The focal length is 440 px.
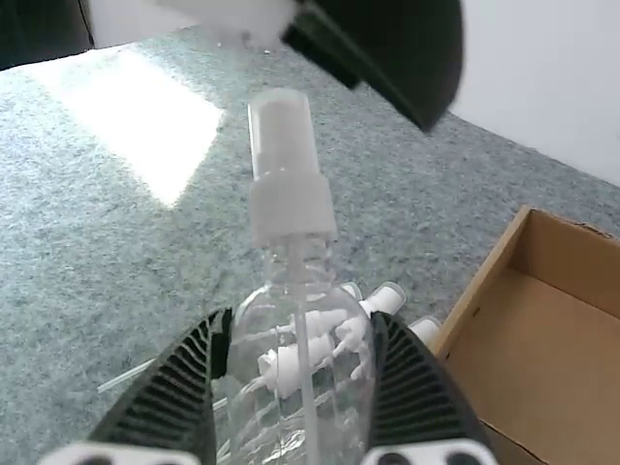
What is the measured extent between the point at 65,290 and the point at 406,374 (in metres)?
0.304

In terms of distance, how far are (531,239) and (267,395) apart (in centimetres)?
30.7

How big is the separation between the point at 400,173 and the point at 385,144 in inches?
2.32

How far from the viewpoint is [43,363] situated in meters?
0.280

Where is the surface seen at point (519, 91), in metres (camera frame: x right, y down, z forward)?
(0.238, -0.168, 0.520)

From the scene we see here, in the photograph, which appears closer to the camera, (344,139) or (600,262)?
(600,262)

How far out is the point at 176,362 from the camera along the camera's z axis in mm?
101

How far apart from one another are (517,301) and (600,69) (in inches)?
11.38

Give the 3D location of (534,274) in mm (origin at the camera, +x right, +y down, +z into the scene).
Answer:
(184, 35, 373)

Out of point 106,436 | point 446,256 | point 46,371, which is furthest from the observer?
point 446,256

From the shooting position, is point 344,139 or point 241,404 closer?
point 241,404

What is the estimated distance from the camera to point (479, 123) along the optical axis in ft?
1.894

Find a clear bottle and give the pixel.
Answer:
(276, 295)

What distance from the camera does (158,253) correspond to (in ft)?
1.164

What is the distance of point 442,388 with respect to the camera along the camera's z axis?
9.3cm

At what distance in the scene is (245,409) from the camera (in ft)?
0.382

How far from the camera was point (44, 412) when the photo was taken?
0.259m

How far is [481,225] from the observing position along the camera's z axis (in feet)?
1.434
